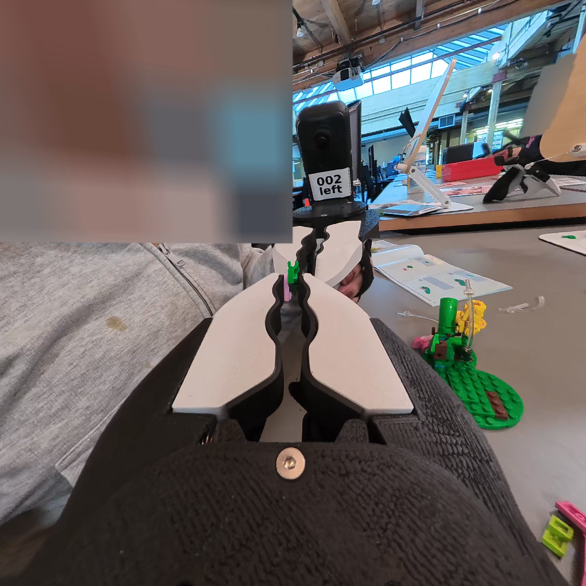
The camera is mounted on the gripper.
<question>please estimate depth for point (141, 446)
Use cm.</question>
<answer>About 5.6 cm</answer>
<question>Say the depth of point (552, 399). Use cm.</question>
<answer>About 19.5 cm</answer>
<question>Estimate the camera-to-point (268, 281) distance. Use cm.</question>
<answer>About 11.8 cm</answer>
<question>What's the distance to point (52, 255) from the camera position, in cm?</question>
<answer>About 16.6 cm</answer>
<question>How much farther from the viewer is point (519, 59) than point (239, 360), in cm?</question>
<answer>About 492.2 cm</answer>
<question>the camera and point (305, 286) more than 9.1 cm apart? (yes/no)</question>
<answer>Yes</answer>
